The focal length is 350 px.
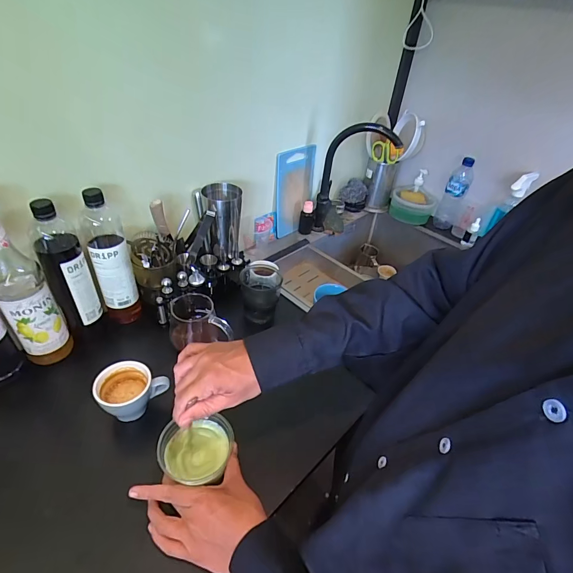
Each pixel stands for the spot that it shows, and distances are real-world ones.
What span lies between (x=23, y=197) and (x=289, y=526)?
1.972 ft

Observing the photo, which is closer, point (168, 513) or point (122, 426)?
point (168, 513)

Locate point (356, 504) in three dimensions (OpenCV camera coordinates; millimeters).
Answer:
(64, 200, 318)

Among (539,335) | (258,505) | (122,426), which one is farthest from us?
(122,426)

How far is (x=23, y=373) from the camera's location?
630 millimetres

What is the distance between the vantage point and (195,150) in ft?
3.05

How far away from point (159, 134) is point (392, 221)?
770mm

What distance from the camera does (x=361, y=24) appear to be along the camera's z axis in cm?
70.6

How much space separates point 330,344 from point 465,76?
1161mm

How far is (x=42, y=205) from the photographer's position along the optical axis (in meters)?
0.52

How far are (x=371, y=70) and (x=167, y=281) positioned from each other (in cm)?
76.0

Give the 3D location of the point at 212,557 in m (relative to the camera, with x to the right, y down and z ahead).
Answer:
(-0.089, 0.325, 0.417)

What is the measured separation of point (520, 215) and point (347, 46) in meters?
0.59

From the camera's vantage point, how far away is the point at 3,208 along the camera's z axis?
511 mm

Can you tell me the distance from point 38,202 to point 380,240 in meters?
0.99

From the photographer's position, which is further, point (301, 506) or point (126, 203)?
point (126, 203)

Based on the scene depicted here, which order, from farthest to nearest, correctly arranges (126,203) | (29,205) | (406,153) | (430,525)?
(406,153) > (126,203) > (29,205) > (430,525)

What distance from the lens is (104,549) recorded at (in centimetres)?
44.7

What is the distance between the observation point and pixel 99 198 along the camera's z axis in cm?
57.1

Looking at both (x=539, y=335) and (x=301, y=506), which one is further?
(x=301, y=506)

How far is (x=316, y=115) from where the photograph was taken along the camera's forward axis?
0.88m

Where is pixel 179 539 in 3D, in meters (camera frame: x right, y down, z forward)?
(-0.131, 0.311, 0.427)

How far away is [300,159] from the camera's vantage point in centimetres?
96.4
